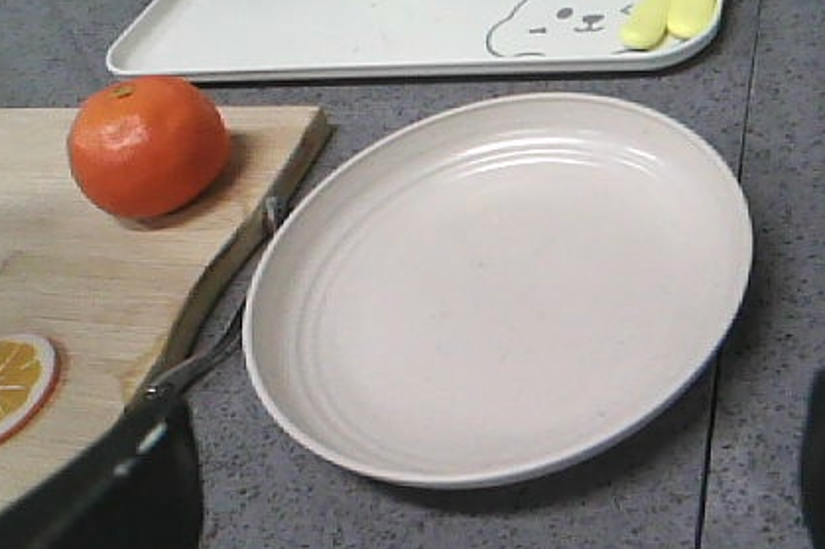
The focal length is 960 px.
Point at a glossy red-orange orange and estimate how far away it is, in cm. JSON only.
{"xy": [150, 142], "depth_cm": 44.2}
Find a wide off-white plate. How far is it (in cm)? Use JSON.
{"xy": [508, 282], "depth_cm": 38.8}
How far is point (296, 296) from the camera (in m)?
0.396
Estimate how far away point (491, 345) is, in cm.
36.6
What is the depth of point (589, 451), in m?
0.294
